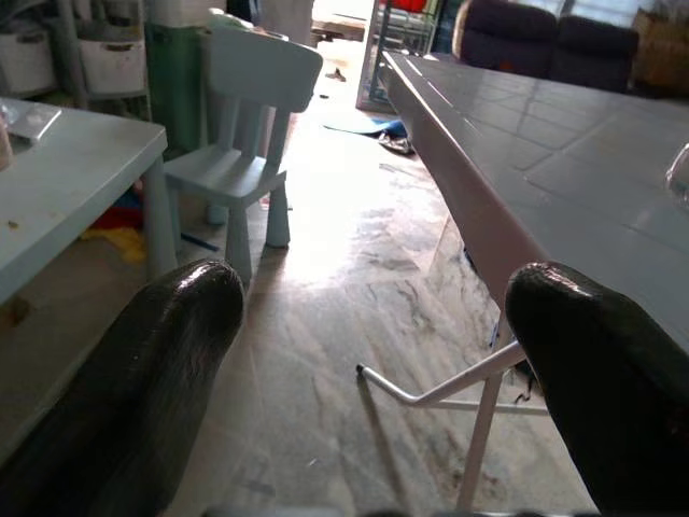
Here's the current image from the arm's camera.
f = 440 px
Operator: How far from the spot at pixel (225, 344) is the spot at pixel (306, 99)? Measure in inches. Round it. Spell it out.
Robot: Fifty inches
Operator: Between the spot at pixel (440, 312) and the spot at pixel (234, 215), what's the distance? Measure in inches. Round it. Spell it out.
Robot: Twenty-six inches
Operator: how far apart the spot at pixel (448, 148) and the spot at pixel (619, 326)
Measure in inches. Round it. Spell it out.
Robot: Thirteen inches
Operator: Depth of the spot at pixel (448, 148) from the viewer? Measure in inches. Round it. Spell it out.
Robot: Fifteen inches
Operator: Estimate depth: the spot at pixel (225, 344). Measure in inches. Round it. Spell it out.
Robot: Four inches
Operator: Along the viewing direction, how far away is the spot at pixel (306, 99)? Measure in inches. Round it. Spell it out.
Robot: Fifty inches
